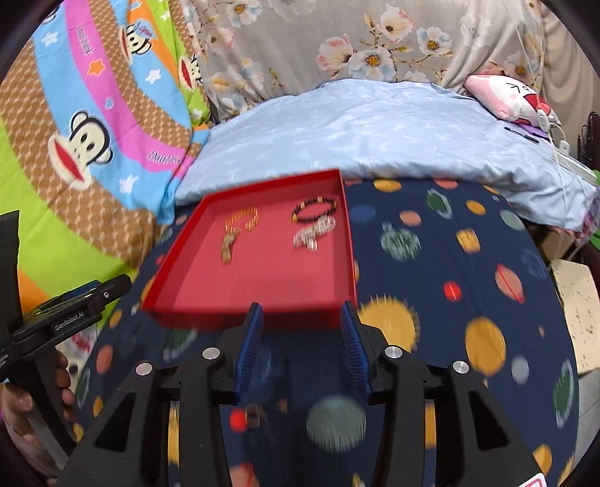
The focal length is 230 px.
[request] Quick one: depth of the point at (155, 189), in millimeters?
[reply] 441mm
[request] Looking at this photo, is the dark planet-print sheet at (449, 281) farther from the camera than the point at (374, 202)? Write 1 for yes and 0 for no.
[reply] 0
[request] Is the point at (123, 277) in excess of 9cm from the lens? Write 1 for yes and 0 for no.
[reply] 1
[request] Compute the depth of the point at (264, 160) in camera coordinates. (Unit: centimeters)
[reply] 46.0cm
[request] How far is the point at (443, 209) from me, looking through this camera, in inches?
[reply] 11.6in
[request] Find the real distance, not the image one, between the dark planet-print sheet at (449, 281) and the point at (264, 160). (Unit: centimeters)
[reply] 40.9cm
